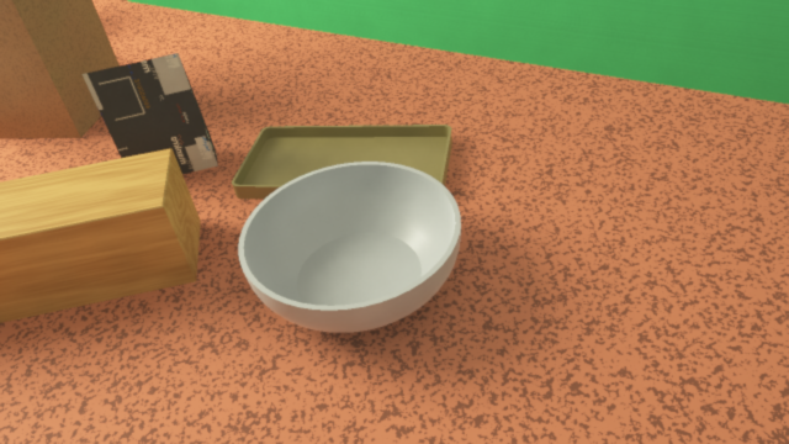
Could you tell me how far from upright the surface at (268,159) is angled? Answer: Approx. 90°
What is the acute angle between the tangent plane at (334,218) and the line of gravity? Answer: Approx. 47°
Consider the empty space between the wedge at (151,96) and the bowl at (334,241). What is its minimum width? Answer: Approx. 96 mm
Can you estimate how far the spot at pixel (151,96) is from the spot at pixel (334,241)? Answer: Approx. 142 mm
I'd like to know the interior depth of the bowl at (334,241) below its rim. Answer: Approx. 32 mm
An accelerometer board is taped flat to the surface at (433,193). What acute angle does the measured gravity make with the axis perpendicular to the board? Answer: Approx. 83°
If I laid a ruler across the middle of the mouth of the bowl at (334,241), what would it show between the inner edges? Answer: Approx. 99 mm
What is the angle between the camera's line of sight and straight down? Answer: Approx. 50°
